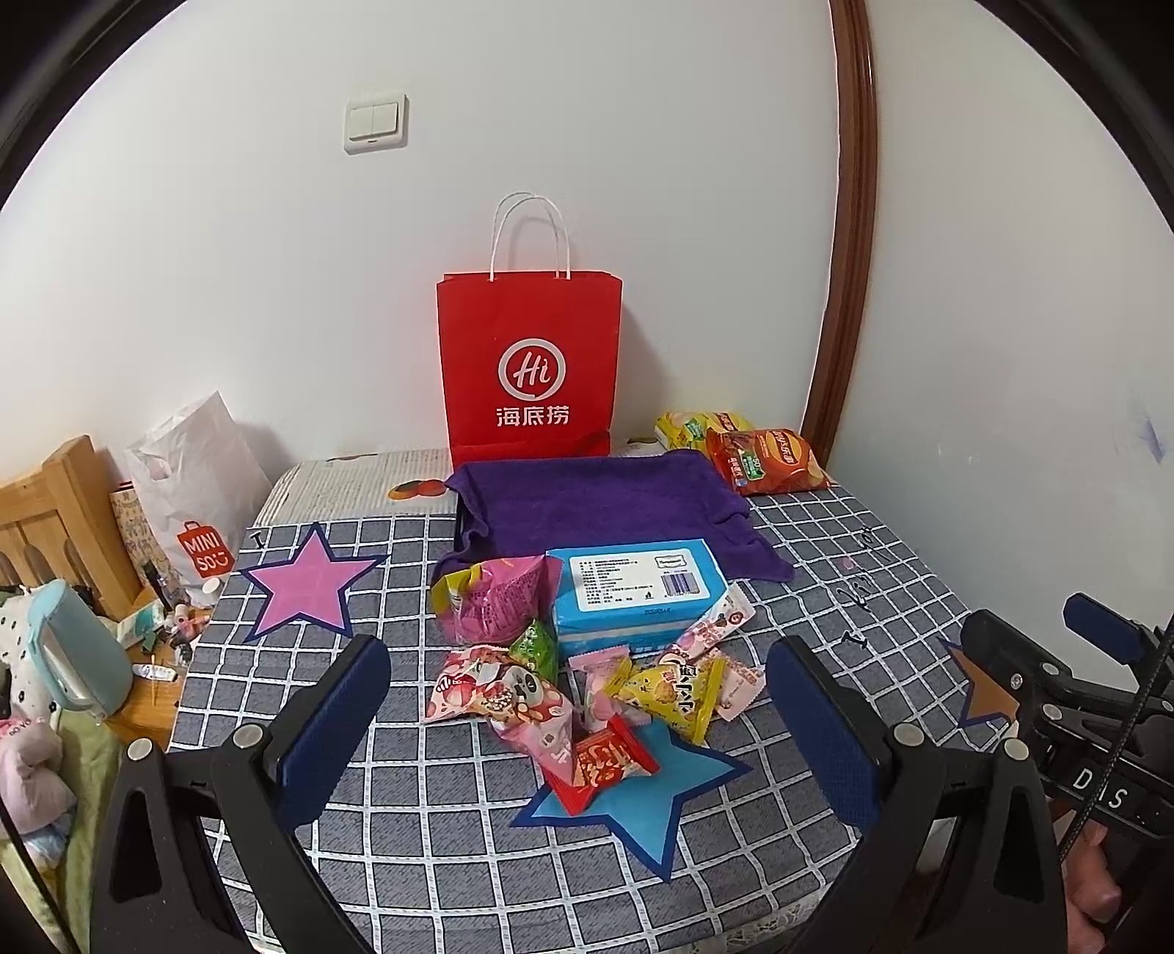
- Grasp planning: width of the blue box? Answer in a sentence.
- A grasp on the blue box requires a jaw opening of about 9.9 centimetres.
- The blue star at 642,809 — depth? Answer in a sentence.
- Relative to the camera, the blue star at 642,809 sits at a depth of 26.0 centimetres.
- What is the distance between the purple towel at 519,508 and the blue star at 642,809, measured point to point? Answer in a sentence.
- The direct distance between the purple towel at 519,508 and the blue star at 642,809 works out to 38.1 centimetres.
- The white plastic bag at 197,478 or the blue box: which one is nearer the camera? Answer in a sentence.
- In the comparison between the white plastic bag at 197,478 and the blue box, the closer to the camera is the blue box.
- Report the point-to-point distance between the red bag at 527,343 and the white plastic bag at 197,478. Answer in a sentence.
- Between the red bag at 527,343 and the white plastic bag at 197,478, the distance is 49.6 centimetres.
